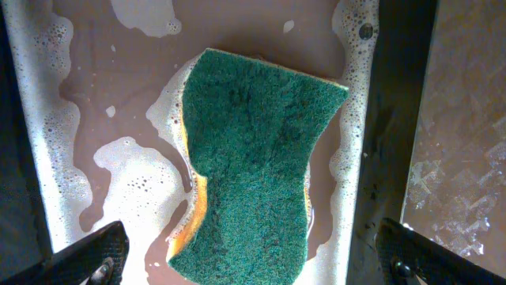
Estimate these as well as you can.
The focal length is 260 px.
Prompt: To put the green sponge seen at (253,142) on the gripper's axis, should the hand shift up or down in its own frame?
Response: Move up.

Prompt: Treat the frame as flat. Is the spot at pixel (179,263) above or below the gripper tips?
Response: The spot at pixel (179,263) appears below the gripper tips in the frame.

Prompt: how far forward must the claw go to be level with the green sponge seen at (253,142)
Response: 0.029 metres from the fingertips.

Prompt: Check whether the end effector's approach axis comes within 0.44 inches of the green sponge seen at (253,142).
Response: No.

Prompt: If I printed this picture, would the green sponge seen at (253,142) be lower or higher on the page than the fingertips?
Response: In the picture, the green sponge seen at (253,142) appears higher than the fingertips.

